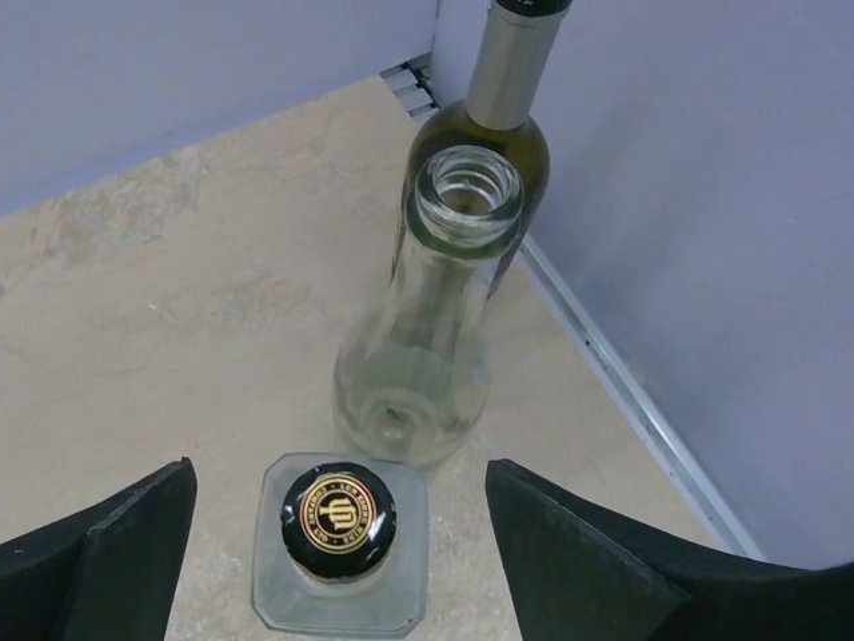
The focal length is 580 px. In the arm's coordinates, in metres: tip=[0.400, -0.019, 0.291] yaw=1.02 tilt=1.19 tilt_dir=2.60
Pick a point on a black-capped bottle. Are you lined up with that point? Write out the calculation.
Black-capped bottle: at (339, 514)
Spot straight below the gripper: (339, 470)
Offset right in the image ≈ 0.001 m
Offset up in the image ≈ -0.011 m
Image right, in the arm's axes = (cos(yaw), sin(yaw)) = (cos(1.02), sin(1.02)) = (0.523, 0.852)
Image up, in the arm's axes = (-sin(yaw), cos(yaw)) = (-0.852, 0.523)
Move = offset right * image right + offset up * image up = 0.001 * (0.523, 0.852) + (-0.011) * (-0.852, 0.523) = (0.010, -0.005) m
New position = tip + move = (0.400, -0.019) + (0.010, -0.005) = (0.410, -0.024) m
Distance to move = sqrt(0.010^2 + (-0.005)^2) = 0.011 m
Lined up (within 0.02 m)? 0.011 < 0.02, so yes
